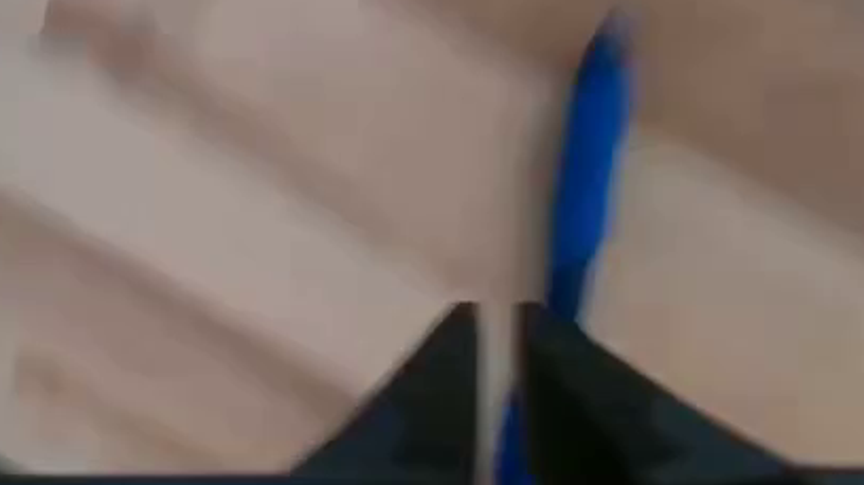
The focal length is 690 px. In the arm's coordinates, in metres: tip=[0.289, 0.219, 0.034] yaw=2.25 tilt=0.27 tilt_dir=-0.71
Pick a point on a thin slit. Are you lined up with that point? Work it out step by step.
Thin slit: pixel (494, 329)
Where the gripper would land: (538, 229)
Gap right in the image ~ -0.009 m
Gap up in the image ~ -0.027 m
Image right, in the arm's axes = (cos(yaw), sin(yaw)) = (cos(2.25), sin(2.25)) = (-0.628, 0.778)
Image up, in the arm's axes = (-sin(yaw), cos(yaw)) = (-0.778, -0.628)
Move = gap right * image right + gap up * image up = -0.009 * (-0.628, 0.778) + (-0.027) * (-0.778, -0.628) = (0.027, 0.010) m
New position = tip + move = (0.289, 0.219) + (0.027, 0.010) = (0.316, 0.229) m
Distance to move = sqrt(0.027**2 + 0.010**2) = 0.029 m
Lined up (within 0.02 m)? 0.029 >= 0.02, so no
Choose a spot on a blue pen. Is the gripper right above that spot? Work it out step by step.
Blue pen: pixel (594, 149)
Where the gripper would land: (538, 229)
Gap right in the image ~ 0.010 m
Gap up in the image ~ 0.019 m
Image right, in the arm's axes = (cos(yaw), sin(yaw)) = (cos(2.25), sin(2.25)) = (-0.628, 0.778)
Image up, in the arm's axes = (-sin(yaw), cos(yaw)) = (-0.778, -0.628)
Move = gap right * image right + gap up * image up = 0.010 * (-0.628, 0.778) + 0.019 * (-0.778, -0.628) = (-0.021, -0.004) m
New position = tip + move = (0.289, 0.219) + (-0.021, -0.004) = (0.268, 0.215) m
Distance to move = sqrt((-0.021)**2 + (-0.004)**2) = 0.021 m
Lined up (within 0.02 m)? 0.021 >= 0.02, so no
